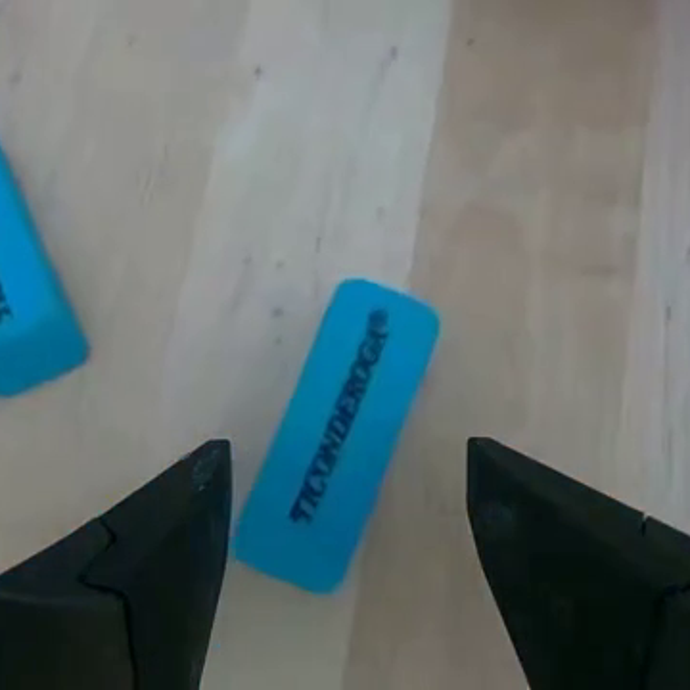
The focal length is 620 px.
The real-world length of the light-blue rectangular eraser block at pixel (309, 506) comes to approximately 2 in.
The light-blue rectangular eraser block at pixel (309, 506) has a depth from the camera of 4 in.
